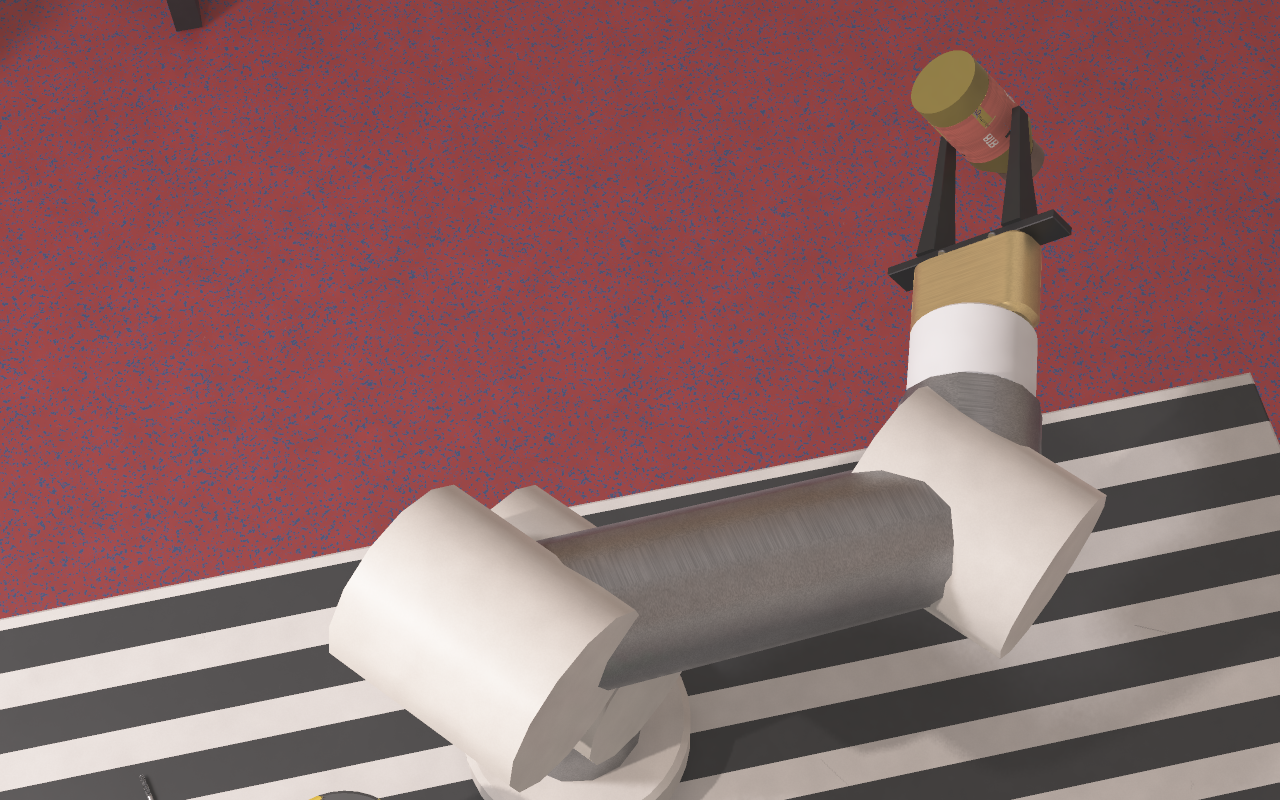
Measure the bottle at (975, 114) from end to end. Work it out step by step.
Physical size ~ 6.9 cm
Endpoints: (927, 66), (1008, 147)
Size in pixels = sqrt((1008 - 927)**2 + (147 - 66)**2) = 115 px
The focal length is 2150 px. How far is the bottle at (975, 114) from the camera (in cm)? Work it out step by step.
Distance from the camera = focal length * physical size / size in pixels = 2150 * 6.9 / 115 = 129.0 cm
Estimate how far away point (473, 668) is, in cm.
98.8
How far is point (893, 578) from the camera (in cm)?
109.8
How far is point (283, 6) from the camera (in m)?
2.65
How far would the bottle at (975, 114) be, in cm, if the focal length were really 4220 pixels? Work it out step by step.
Distance from the camera = focal length * physical size / size in pixels = 4220 * 6.9 / 115 = 253.2 cm
